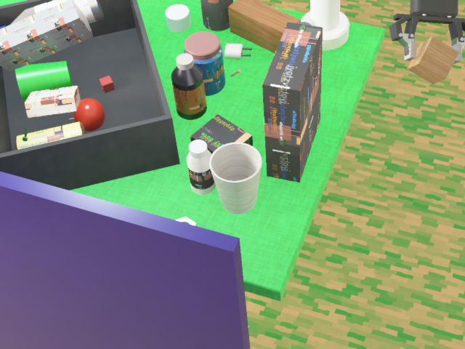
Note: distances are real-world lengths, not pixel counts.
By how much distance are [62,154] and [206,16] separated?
47.2 cm

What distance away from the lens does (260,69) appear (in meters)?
1.617

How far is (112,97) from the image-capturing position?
159.0 cm

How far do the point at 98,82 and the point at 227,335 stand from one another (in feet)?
2.343

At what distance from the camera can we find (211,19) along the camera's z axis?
1.671 metres

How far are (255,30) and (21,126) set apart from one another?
1.614ft

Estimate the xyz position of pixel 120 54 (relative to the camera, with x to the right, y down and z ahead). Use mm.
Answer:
(-226, -242, 1666)

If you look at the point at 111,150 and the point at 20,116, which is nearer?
the point at 111,150

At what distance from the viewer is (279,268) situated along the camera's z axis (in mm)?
1319

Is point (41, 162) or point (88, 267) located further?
point (41, 162)

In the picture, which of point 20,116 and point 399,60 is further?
point 399,60

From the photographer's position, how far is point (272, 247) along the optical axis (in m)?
1.346

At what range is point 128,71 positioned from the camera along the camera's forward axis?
5.357ft

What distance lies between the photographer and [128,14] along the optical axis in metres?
1.687

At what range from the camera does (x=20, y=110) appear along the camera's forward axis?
1.583 m

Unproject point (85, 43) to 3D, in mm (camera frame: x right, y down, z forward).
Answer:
(-303, -270, 1696)

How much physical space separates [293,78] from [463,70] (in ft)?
4.743
